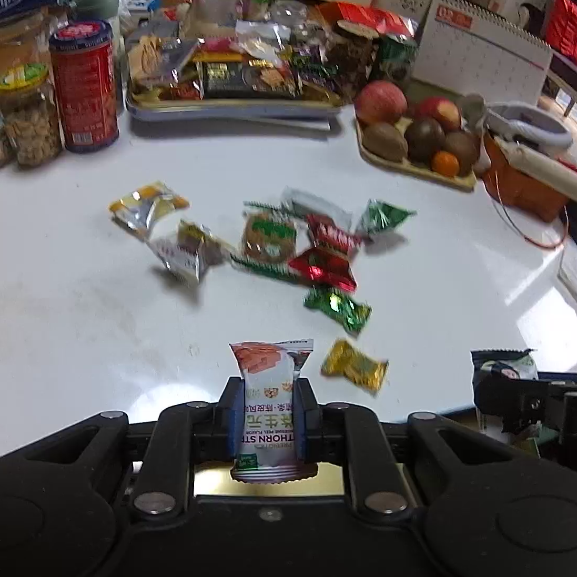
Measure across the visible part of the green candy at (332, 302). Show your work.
Actual span ~ 6.0 cm
Edges: (310, 289), (366, 324)
Span in pixels = sqrt((366 - 310)**2 + (324 - 289)**2) = 66 px
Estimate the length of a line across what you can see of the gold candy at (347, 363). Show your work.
Actual span ~ 5.3 cm
Edges: (328, 354), (383, 381)
Span in pixels = sqrt((383 - 328)**2 + (381 - 354)**2) = 61 px
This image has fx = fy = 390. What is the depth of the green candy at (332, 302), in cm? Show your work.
Distance from the camera = focal length * actual span / span in pixels = 390 * 6.0 / 66 = 35.5 cm
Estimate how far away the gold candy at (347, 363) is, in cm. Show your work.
Distance from the camera = focal length * actual span / span in pixels = 390 * 5.3 / 61 = 33.9 cm
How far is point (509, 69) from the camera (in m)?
0.503
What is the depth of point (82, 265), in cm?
34.3
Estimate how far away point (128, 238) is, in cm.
36.9
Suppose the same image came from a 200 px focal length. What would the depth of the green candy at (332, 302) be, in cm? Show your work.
Distance from the camera = focal length * actual span / span in pixels = 200 * 6.0 / 66 = 18.2 cm
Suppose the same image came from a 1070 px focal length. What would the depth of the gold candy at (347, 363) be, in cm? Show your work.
Distance from the camera = focal length * actual span / span in pixels = 1070 * 5.3 / 61 = 93.0 cm
